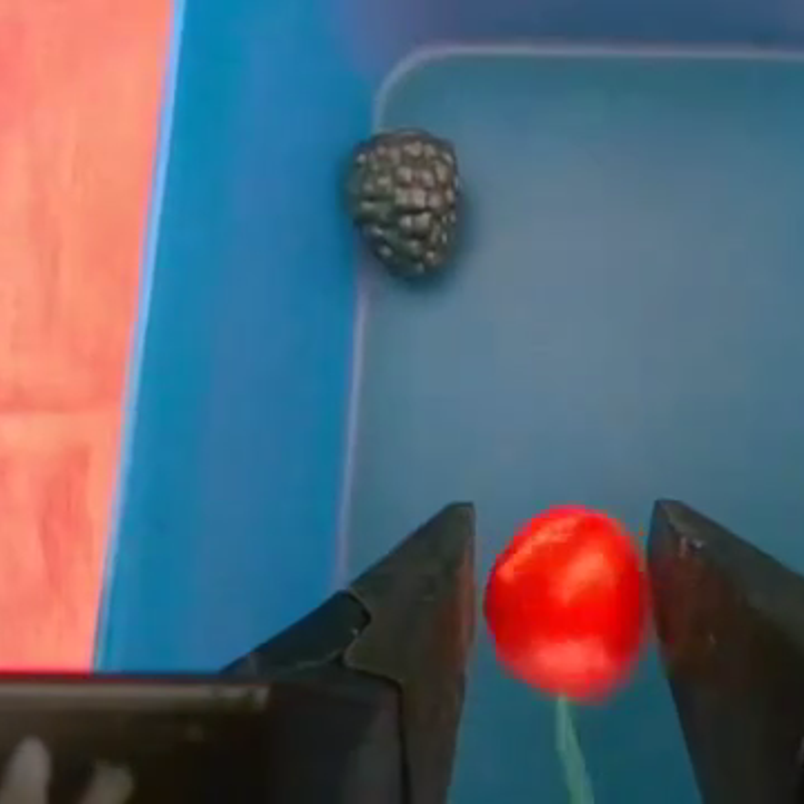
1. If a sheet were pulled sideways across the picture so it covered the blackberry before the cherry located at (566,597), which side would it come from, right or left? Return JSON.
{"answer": "left"}
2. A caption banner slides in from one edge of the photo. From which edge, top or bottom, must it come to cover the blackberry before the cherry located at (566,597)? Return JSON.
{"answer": "top"}
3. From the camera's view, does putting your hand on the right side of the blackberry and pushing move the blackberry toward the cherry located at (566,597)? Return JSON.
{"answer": "no"}
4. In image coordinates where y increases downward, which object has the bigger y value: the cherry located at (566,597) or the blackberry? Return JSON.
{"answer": "the cherry"}
